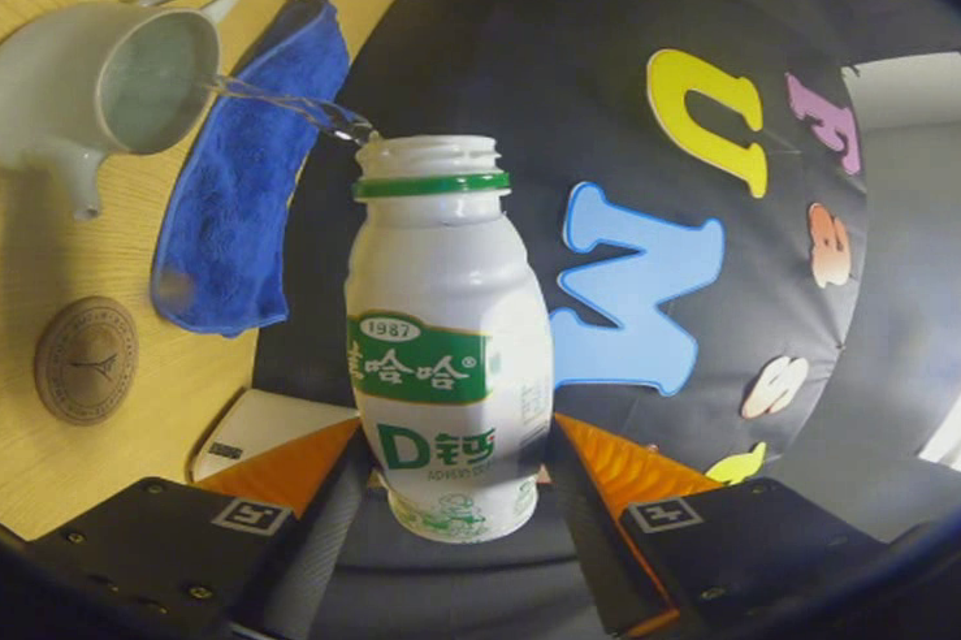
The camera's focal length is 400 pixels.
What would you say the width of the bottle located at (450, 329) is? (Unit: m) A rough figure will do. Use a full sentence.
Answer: The physical width of the bottle located at (450, 329) comes out to 0.06 metres.
